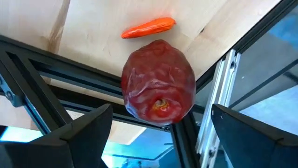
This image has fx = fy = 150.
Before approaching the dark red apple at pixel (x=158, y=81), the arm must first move 3 millimetres to the left and 16 millimetres up.
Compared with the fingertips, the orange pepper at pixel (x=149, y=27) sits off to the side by 11 millimetres to the left.
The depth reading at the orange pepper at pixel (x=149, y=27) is 158 millimetres.
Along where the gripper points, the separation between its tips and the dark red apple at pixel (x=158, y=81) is 20 millimetres.
